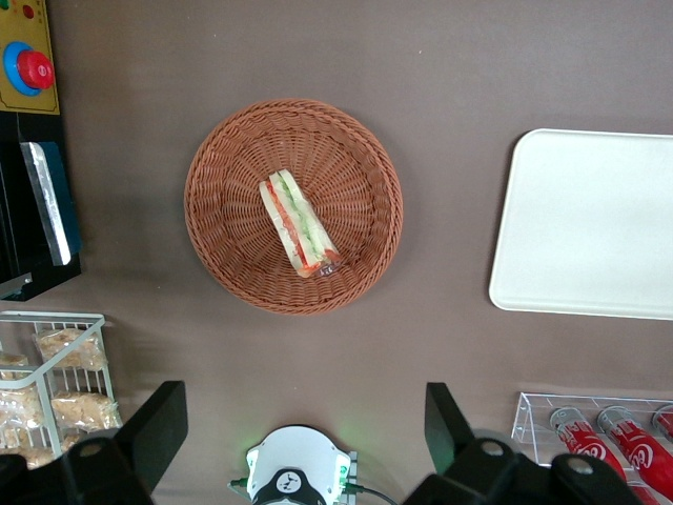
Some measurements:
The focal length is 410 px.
What's the camera depth reading for the tray located at (584, 226) (cm)? Leave out the unit.
=> 58.1
Where in the image can you see the bottle rack?
=> (595, 427)
